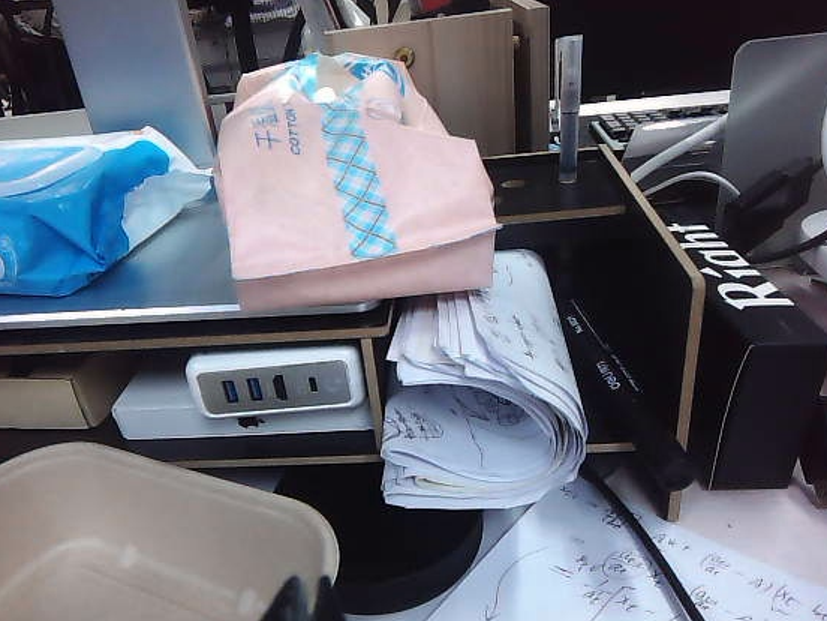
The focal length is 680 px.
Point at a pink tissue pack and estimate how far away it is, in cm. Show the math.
Location: (355, 171)
Edge pixels: (215, 188), (481, 163)
Size in the image = sqrt((481 - 215)^2 + (188 - 163)^2) = 267 px
True size: about 10.6 cm
Distance = focal length * true size / size in the image = 680 * 10.6 / 267 = 27.0 cm
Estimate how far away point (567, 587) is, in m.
0.288
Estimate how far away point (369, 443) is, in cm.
31.2
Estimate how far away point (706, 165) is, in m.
0.536
